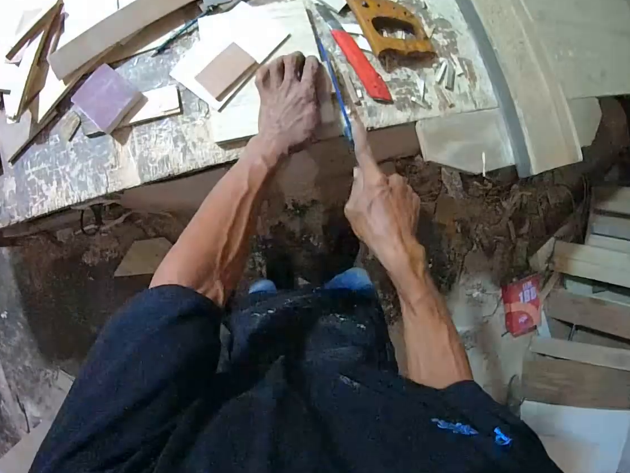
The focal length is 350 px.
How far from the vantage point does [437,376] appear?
348 millimetres

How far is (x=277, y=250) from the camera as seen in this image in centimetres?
133.8

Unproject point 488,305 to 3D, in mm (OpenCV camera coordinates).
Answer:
(815, 331, 1455)

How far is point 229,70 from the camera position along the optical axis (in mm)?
437

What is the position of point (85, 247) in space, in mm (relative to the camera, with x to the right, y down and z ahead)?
(-1005, 65, 1281)

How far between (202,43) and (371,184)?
34.0 cm

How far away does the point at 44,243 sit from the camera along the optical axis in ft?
4.16

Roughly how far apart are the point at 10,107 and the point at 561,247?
2.06 m

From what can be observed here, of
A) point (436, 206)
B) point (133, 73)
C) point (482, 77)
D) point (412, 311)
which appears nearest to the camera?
point (412, 311)

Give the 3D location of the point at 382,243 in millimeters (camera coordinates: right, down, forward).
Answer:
(72, 8, 364)

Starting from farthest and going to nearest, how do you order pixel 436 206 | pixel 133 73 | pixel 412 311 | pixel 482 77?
pixel 436 206
pixel 482 77
pixel 133 73
pixel 412 311

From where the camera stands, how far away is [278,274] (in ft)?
4.42

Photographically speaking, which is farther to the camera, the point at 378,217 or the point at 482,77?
the point at 482,77

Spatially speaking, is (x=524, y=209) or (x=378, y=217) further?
(x=524, y=209)

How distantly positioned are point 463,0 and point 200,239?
2.001 feet

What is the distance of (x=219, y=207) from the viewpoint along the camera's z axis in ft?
1.09

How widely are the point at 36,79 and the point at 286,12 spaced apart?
17.57 inches

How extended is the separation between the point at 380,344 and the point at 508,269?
1.25 meters

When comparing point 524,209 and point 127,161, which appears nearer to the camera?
point 127,161

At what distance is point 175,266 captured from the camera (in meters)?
0.29

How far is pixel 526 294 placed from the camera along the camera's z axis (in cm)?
138.3

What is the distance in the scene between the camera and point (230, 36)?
45.4 centimetres

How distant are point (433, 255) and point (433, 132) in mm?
1034
